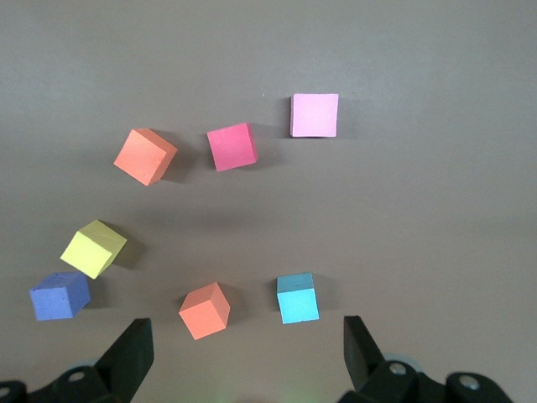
[request] To pick up the pink cube near (232, 143), how wide is it across?
[reply] I'd estimate 62 millimeters.
[request] To pick up the yellow cube near (96, 245), how wide is it across?
[reply] I'd estimate 70 millimeters.
[request] To pick up the blue cube near (297, 300), how wide is it across?
[reply] I'd estimate 59 millimeters.
